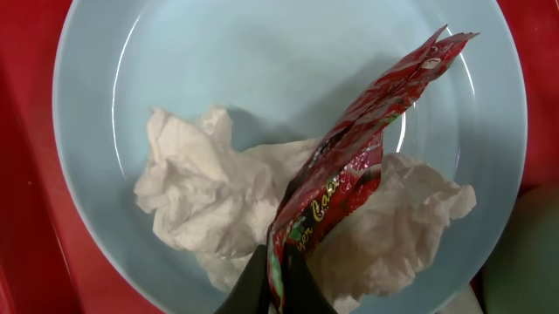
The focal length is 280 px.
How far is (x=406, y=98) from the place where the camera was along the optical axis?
9.9 centimetres

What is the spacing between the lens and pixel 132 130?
112 millimetres

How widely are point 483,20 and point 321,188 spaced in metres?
0.111

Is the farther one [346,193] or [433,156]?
[433,156]

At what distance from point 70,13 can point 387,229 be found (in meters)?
0.130

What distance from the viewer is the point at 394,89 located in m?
0.106

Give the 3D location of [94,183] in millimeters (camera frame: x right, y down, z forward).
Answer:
(-64, 9, 97)

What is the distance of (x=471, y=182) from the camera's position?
0.130 metres

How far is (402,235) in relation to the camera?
98mm

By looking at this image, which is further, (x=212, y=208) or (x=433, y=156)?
(x=433, y=156)

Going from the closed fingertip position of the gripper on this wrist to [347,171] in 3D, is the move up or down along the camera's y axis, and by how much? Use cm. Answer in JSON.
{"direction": "up", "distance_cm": 2.9}

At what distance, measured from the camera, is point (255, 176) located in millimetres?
106

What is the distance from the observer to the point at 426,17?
13.3cm

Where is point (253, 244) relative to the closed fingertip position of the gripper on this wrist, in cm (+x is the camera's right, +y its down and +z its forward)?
(-0.9, -0.2, 0.7)

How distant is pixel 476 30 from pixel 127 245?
17.0cm

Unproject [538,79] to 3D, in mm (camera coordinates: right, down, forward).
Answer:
(143, -43, 155)

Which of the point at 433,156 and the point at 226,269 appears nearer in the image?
the point at 226,269

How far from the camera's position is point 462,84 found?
134mm

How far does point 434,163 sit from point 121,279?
14.5 centimetres

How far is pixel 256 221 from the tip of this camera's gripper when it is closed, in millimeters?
15

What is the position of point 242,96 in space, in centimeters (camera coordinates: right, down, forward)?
(-1.6, -2.6, 12.1)

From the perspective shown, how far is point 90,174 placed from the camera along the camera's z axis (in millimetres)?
97

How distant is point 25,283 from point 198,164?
0.073 metres

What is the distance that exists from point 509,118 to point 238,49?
12.5 centimetres

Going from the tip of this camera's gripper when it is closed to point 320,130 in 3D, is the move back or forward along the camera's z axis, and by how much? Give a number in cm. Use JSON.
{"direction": "forward", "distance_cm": 3.2}
